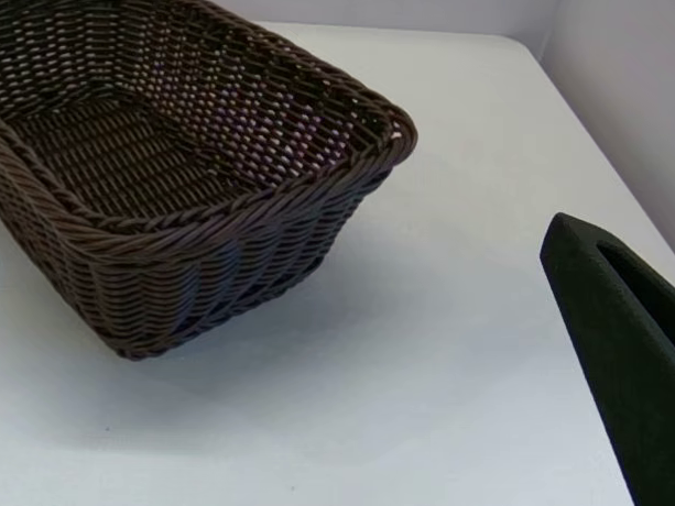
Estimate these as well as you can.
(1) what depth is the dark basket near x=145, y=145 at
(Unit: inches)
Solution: Around 18.6 inches
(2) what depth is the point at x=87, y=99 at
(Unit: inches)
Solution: Around 20.1 inches
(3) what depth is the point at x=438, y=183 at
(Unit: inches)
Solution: Around 20.0 inches
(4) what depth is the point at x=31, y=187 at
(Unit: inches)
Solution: Around 11.3 inches
